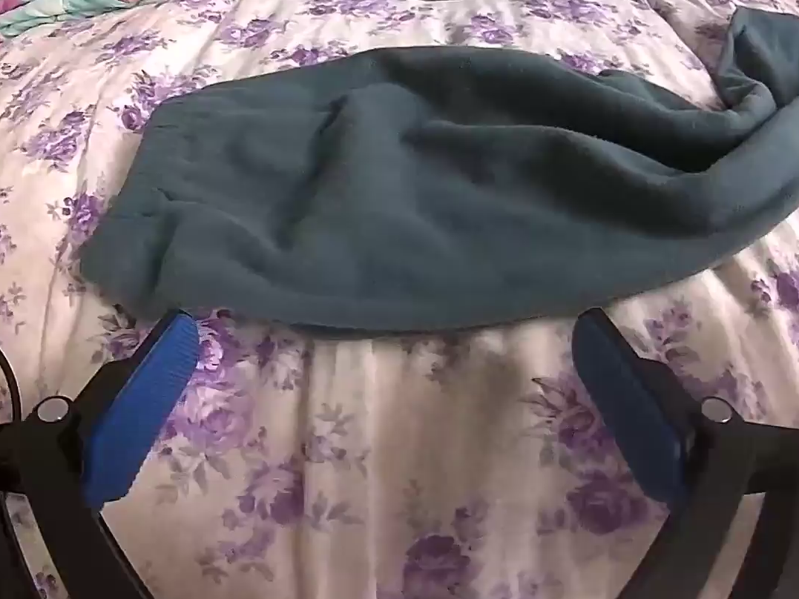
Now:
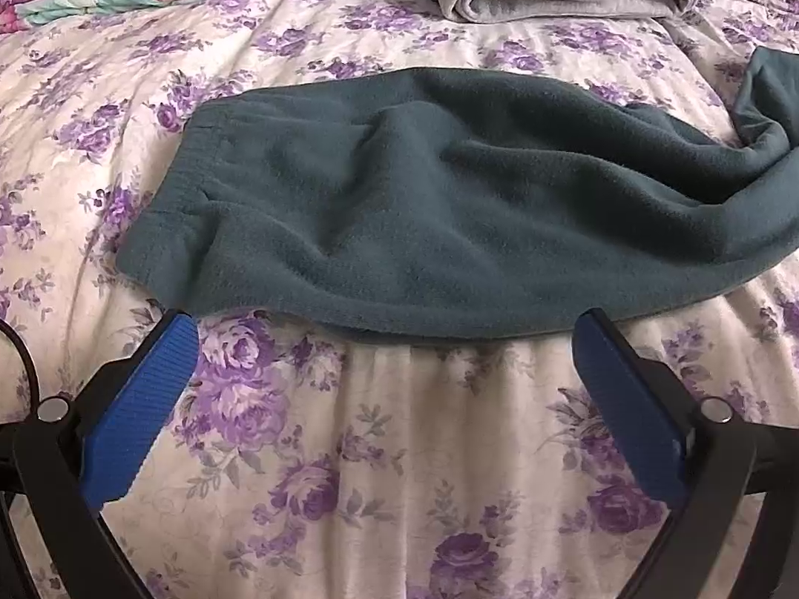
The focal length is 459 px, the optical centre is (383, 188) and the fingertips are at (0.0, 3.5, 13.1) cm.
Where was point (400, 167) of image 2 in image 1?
[360, 153]
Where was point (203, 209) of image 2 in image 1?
[162, 210]
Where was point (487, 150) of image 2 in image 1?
[452, 129]
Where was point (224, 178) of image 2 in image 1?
[183, 177]
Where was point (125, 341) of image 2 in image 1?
[94, 349]
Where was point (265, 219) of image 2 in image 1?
[221, 216]
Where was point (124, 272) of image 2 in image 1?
[90, 279]
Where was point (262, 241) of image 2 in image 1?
[217, 240]
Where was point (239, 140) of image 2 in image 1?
[198, 137]
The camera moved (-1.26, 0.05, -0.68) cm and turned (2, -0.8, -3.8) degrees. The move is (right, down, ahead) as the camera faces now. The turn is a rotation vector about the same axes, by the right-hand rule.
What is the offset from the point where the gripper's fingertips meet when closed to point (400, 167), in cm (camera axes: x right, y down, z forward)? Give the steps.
In image 1: (360, 153)
Lens distortion: small
Corrected for the turn = (360, 153) rotated by (-2, 0.8, 3.8) degrees = (368, 168)
Parallax in x = 368 − 400 = -32 px
Pixels from centre = 368 − 383 = -15 px
Depth = (focal length × move right − pixels from centre × move ahead) ÷ parallax = (459 × (-1.26) − (-15) × (-0.68)) ÷ (-32) = (-578.34 − 10.2) ÷ (-32) = -588.54 ÷ (-32) = 18.4 cm
Right of the camera = (x − centre x) × depth ÷ focal length = (400 − 383) × 18.4 ÷ 459 = 0.7 cm
Down from the camera = (y − centre y) × depth ÷ focal length = (167 − 188) × 18.4 ÷ 459 = -0.8 cm
From the fingertips = (right, down, depth) − fingertips = (0.7, -0.8, 18.4) − (0.0, 3.5, 13.1) = (0.7, -4.3, 5.3) cm
Would closing now pinch that exact spot? no
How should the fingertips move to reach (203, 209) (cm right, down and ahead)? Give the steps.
In image 1: (162, 210)
Lens distortion: too large to triangulate
Depth ≈ 16.8 cm
Right of the camera ≈ -7.0 cm
Down from the camera ≈ 0.8 cm
From the fingertips = (right, down, depth) − fingertips = (-7.0, 0.8, 16.8) − (0.0, 3.5, 13.1) = (-7.0, -2.7, 3.7) cm
Would closing now pinch that exact spot? no
